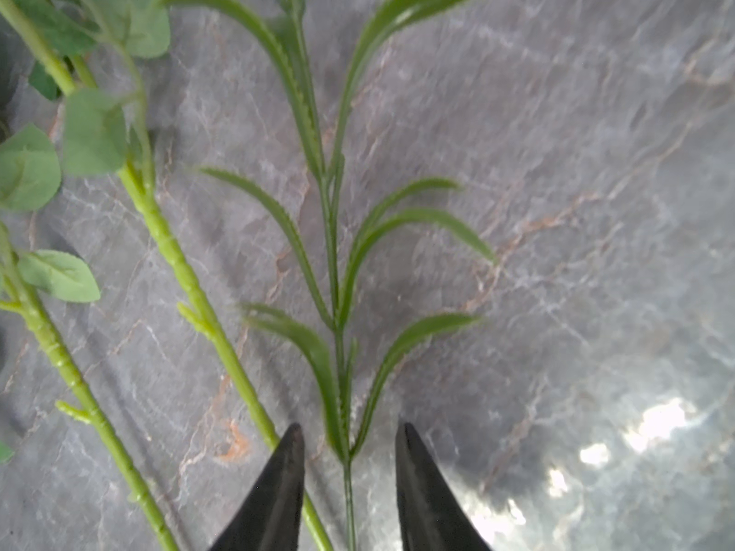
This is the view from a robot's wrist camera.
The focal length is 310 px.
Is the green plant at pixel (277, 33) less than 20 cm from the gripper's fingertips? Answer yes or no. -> yes
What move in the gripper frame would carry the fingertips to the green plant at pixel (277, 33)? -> left 2.3 cm, up 10.6 cm and forward 5.5 cm
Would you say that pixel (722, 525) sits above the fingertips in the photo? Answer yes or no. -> no
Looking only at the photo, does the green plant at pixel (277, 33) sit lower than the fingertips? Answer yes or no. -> no
